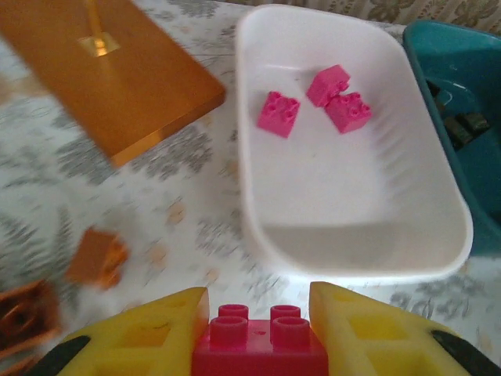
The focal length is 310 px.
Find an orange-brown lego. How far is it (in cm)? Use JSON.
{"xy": [102, 254], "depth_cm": 18.2}
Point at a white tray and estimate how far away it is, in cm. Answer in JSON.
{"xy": [358, 207], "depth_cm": 27.1}
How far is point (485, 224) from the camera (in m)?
0.21
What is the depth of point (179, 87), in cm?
26.9
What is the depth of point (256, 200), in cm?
25.2
